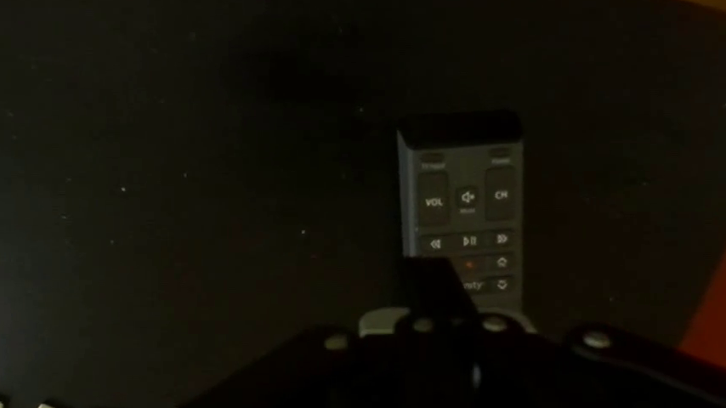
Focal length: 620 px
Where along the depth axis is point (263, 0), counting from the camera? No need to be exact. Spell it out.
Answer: twenty-three centimetres
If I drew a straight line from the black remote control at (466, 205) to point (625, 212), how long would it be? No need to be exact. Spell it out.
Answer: eight centimetres
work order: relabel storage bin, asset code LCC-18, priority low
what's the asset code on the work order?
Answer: LCC-18
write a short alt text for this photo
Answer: a dim view from above of a small handheld device with buttons lying on a dark surface, with part of a gripper at the bottom.
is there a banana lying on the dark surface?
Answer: no, there isn't
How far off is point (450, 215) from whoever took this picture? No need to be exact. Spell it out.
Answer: twenty-four centimetres
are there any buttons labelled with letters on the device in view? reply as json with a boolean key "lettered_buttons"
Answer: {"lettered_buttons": true}
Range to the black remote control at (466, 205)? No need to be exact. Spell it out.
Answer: twenty-four centimetres
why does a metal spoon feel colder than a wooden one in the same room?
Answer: metal conducts heat away from your hand faster than wood does.
